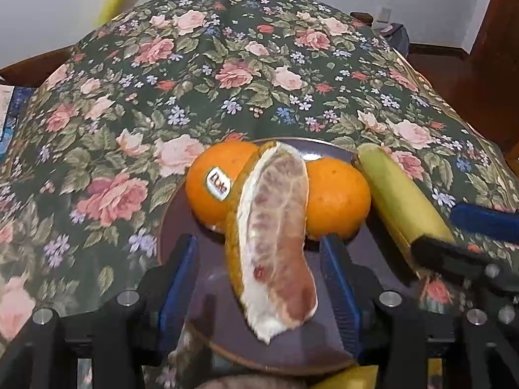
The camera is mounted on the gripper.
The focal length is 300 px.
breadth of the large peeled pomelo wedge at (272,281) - 45 millimetres
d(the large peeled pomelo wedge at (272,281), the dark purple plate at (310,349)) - 52 millimetres
